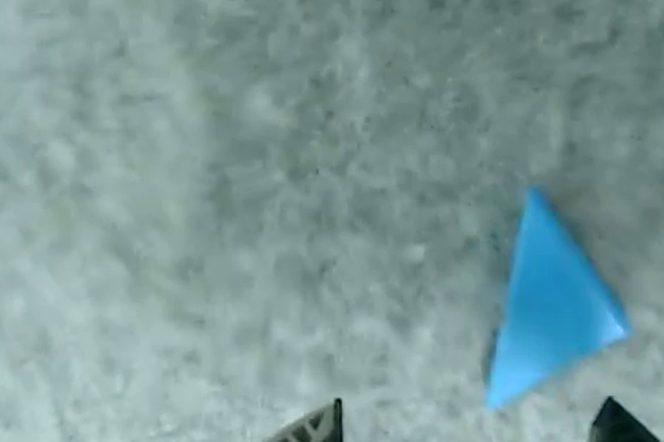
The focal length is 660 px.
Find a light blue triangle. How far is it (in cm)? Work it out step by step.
Position in the image: (564, 313)
Edges: (508, 297), (626, 321)
Size in the image = √((626 - 508)² + (321 - 297)²) = 120 px
True size ≈ 2.4 cm
Depth = focal length · true size / size in the image = 660 · 2.4 / 120 = 13.2 cm
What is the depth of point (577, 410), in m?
0.142
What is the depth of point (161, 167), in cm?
13.4
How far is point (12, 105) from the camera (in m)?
0.135
